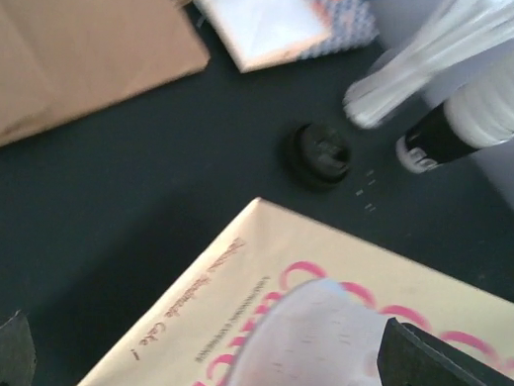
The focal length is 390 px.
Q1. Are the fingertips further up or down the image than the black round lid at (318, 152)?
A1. In the image, the fingertips appear further down.

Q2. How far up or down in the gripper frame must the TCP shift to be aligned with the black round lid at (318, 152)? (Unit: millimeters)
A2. It's 70mm down.

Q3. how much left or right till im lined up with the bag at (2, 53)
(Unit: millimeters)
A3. That's 195mm to the left.

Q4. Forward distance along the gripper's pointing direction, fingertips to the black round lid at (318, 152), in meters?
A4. Approximately 0.374m.

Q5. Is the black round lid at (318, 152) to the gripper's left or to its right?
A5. Pretty sure it's right.

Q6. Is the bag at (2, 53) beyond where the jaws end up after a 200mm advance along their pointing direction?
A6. yes

